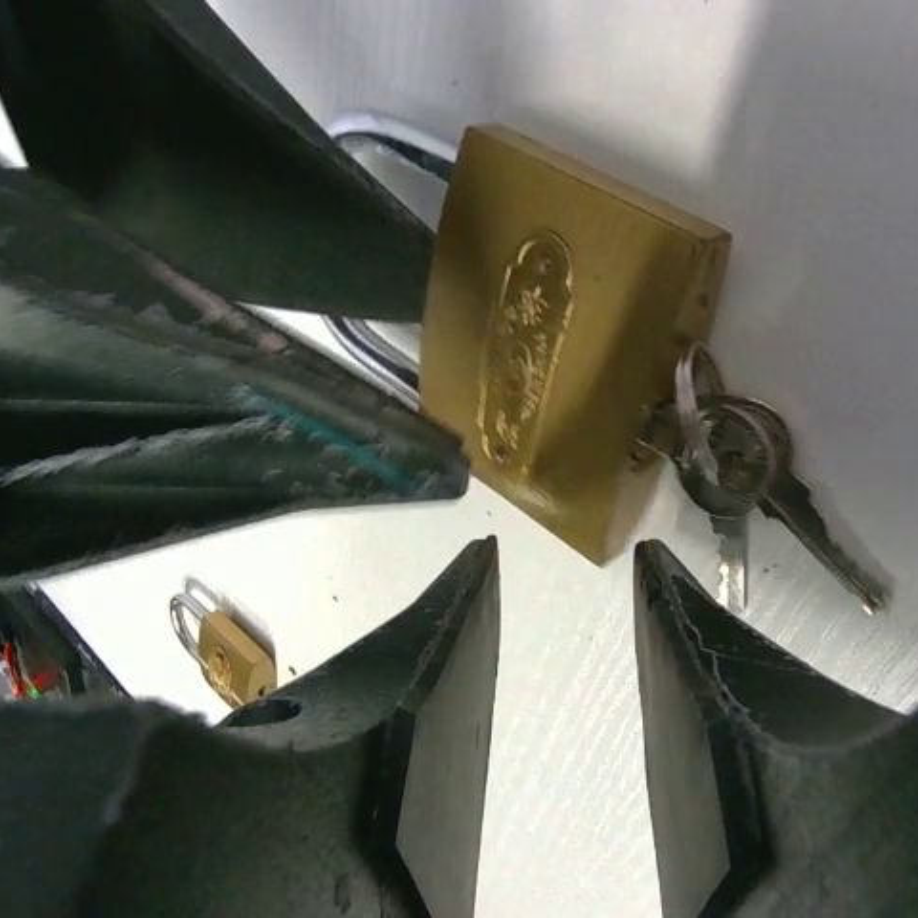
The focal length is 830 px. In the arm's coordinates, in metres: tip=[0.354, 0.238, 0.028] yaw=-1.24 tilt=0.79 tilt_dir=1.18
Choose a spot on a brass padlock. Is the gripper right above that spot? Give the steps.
Brass padlock: pixel (574, 266)
Spot straight below the gripper: (584, 542)
Offset right in the image ≈ -0.001 m
Offset up in the image ≈ 0.051 m
Image right, in the arm's axes = (cos(yaw), sin(yaw)) = (cos(-1.24), sin(-1.24)) = (0.325, -0.946)
Image up, in the arm's axes = (-sin(yaw), cos(yaw)) = (0.946, 0.325)
Move = offset right × image right + offset up × image up = -0.001 × (0.325, -0.946) + 0.051 × (0.946, 0.325) = (0.048, 0.018) m
Target = tip + move = (0.354, 0.238) + (0.048, 0.018) = (0.402, 0.256) m
Length of the move = √(0.048² + 0.018²) = 0.051 m
Lined up (within 0.02 m)? 0.051 ≥ 0.02, so no
